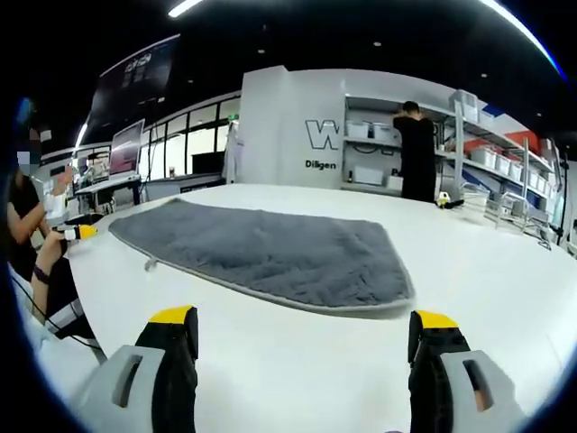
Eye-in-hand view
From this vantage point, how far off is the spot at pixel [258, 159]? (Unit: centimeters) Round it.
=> Approximately 275 centimeters.
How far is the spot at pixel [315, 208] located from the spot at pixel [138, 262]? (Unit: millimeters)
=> Straight line: 513 millimeters.
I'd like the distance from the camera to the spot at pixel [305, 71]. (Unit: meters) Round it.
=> 2.32 meters.
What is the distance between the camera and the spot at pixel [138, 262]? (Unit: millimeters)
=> 220 millimeters, roughly.
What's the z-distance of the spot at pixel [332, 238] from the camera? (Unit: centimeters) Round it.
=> It's roughly 34 centimeters from the lens.
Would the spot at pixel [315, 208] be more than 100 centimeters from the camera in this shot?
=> No
